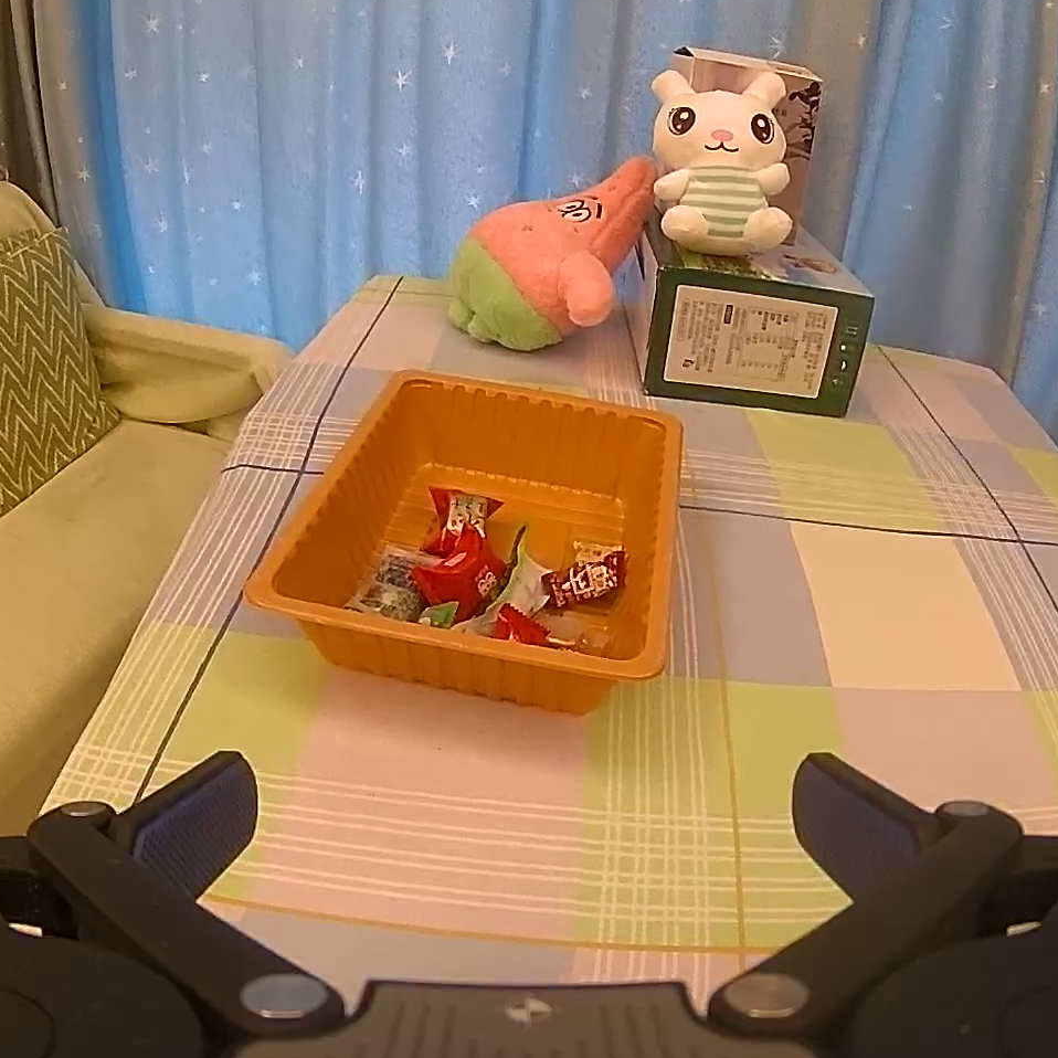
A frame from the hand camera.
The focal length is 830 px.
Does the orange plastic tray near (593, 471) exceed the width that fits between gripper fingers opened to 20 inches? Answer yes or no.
No
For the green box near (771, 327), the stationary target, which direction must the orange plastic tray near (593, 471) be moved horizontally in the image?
Right
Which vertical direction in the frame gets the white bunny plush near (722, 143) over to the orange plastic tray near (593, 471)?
Down
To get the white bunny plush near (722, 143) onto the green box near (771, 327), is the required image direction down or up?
Down
